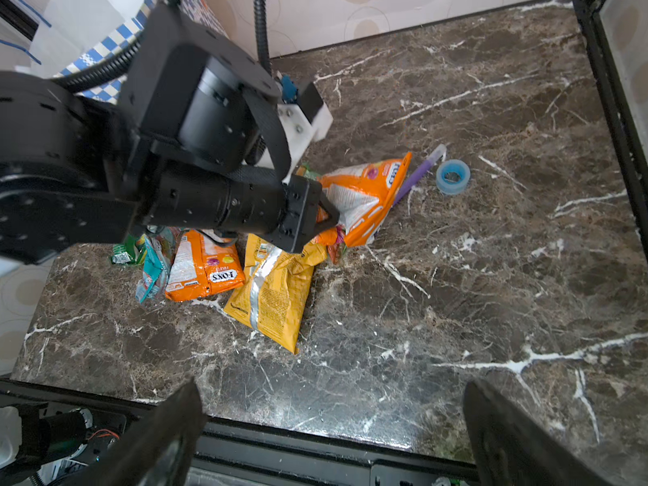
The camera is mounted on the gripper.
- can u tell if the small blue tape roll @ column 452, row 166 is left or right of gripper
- Right.
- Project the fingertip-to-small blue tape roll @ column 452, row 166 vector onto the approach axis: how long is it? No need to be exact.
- 38 cm.
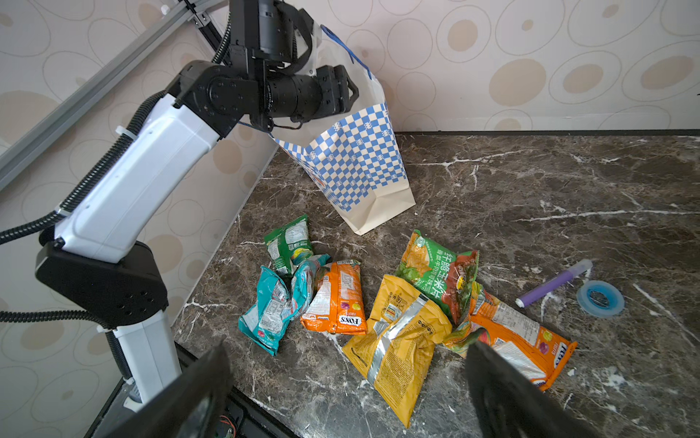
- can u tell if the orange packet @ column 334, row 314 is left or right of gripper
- Left.
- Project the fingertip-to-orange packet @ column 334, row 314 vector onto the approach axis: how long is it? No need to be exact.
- 28 cm.
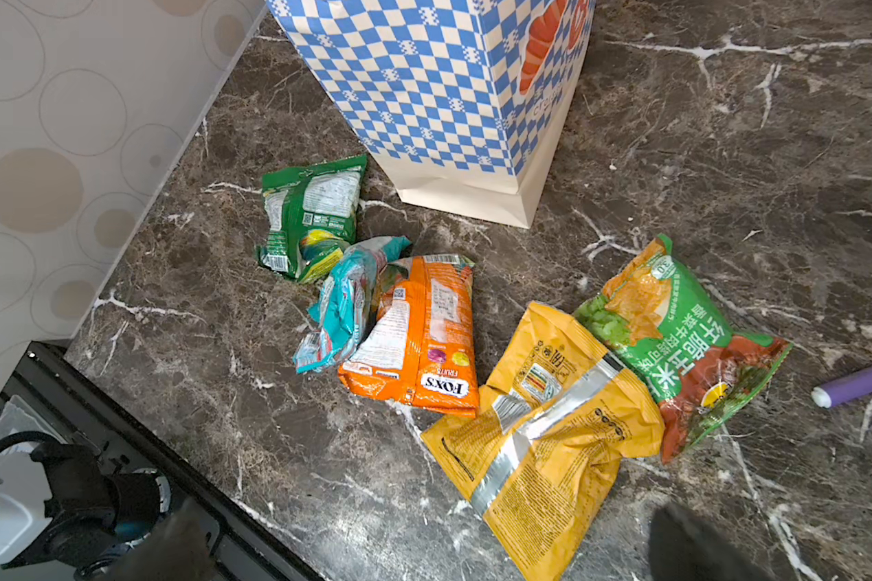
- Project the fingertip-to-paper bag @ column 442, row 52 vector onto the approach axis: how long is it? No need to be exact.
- 26 cm.
